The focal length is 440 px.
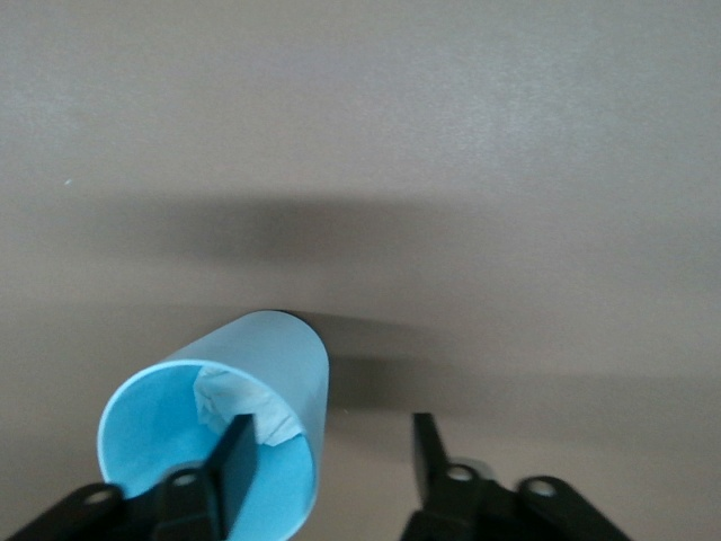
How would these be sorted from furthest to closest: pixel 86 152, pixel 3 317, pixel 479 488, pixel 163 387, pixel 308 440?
pixel 3 317 > pixel 86 152 > pixel 163 387 > pixel 308 440 > pixel 479 488

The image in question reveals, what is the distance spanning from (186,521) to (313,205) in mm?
141

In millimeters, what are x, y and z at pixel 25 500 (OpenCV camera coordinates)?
(-203, 138, 261)

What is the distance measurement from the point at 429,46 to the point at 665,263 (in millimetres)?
142

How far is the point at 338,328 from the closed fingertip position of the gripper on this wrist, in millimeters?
62

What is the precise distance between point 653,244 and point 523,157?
0.234 feet

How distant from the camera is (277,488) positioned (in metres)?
0.18

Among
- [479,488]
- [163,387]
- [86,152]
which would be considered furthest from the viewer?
[86,152]

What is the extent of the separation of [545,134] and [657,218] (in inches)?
2.47

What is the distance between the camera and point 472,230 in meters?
0.20

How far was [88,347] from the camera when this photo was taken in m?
0.23

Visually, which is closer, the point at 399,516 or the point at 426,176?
the point at 426,176

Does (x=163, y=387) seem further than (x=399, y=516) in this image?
No

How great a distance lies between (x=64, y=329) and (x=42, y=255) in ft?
0.13

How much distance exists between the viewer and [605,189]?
191 millimetres

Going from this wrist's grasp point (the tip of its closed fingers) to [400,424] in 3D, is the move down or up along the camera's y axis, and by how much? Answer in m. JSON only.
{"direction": "down", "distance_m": 0.020}

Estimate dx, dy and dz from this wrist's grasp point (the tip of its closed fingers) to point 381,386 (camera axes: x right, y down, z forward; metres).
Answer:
(0.020, -0.002, 0.059)

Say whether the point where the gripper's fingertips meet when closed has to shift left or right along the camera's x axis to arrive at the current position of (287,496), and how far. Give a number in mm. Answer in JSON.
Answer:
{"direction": "left", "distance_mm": 18}

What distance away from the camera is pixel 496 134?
7.45 inches

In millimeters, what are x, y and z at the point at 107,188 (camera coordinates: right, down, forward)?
(-124, -41, 210)

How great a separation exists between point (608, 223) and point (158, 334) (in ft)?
0.74

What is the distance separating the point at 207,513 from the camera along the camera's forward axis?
0.09 metres

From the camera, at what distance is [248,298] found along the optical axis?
21.7 centimetres

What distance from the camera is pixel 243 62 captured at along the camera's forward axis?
0.19m

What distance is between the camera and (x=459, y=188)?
7.72 inches

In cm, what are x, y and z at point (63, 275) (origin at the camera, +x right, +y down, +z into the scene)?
(-15.5, 0.2, 22.3)
